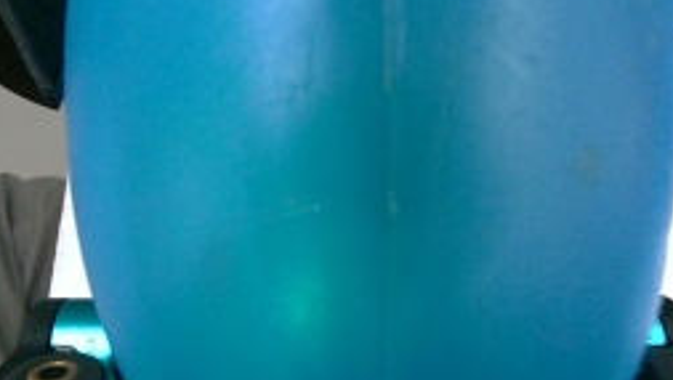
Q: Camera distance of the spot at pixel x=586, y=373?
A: 0.062 m
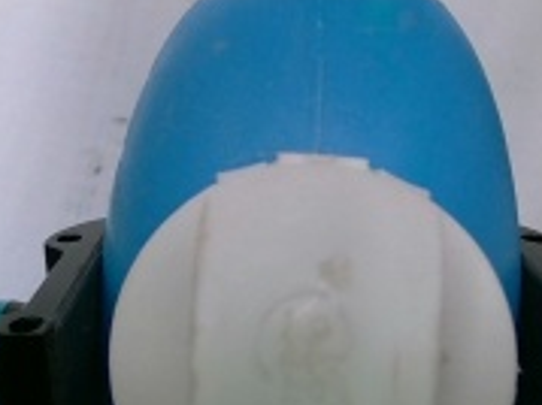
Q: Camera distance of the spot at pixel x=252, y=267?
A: 0.060 m
